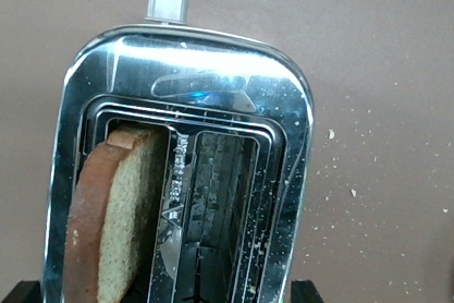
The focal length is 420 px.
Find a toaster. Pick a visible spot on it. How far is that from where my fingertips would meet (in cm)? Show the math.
Where the fingertips would meet: pixel (167, 289), depth ≈ 16.4 cm
Toaster: pixel (278, 104), depth ≈ 23.7 cm
Forward = object depth - fingertip depth = 23.7 - 16.4 = 7.3 cm
Right of the fingertips ≈ 5.8 cm
Down from the fingertips ≈ -7.7 cm
Straight-line distance = √(forward² + right² + down²) = √(7.3² + 5.8² + (-7.7)²) = 12.1 cm
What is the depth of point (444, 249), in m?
0.442
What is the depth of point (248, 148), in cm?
25.8
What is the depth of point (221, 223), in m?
0.384
